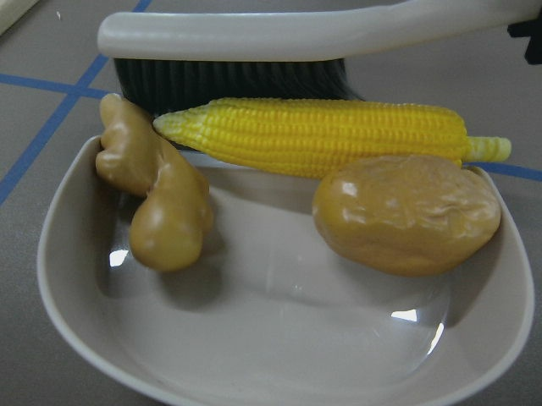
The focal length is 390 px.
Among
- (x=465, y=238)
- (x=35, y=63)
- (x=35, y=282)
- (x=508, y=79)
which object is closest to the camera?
(x=465, y=238)

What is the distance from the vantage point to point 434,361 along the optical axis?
192 mm

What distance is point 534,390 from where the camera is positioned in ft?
0.62

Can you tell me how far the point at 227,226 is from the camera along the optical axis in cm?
23.2

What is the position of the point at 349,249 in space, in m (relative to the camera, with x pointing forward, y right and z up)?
(0.182, 0.036, -0.021)

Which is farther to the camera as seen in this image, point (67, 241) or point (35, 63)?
point (35, 63)

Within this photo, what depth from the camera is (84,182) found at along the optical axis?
0.700ft

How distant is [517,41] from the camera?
0.37 metres

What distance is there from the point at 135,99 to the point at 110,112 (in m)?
0.02

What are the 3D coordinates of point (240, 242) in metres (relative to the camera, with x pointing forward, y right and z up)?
(0.227, -0.018, -0.021)

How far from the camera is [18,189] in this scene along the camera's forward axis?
24.0 centimetres

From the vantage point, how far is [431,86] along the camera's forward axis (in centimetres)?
32.3

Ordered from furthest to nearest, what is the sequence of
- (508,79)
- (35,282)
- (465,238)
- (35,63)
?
(508,79), (35,63), (35,282), (465,238)

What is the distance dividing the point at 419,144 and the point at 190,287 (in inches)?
5.58

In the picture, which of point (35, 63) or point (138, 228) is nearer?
point (138, 228)

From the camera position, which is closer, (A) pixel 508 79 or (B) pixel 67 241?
(B) pixel 67 241

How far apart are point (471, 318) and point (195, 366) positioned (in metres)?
0.14

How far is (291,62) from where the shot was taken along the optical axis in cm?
21.9

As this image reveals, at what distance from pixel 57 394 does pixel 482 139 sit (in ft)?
0.83

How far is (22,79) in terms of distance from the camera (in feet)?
0.98

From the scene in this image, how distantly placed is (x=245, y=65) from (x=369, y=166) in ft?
0.29

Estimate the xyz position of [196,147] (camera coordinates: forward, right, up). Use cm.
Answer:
(22.3, -4.2, 3.3)

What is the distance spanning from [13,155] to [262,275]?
0.18m
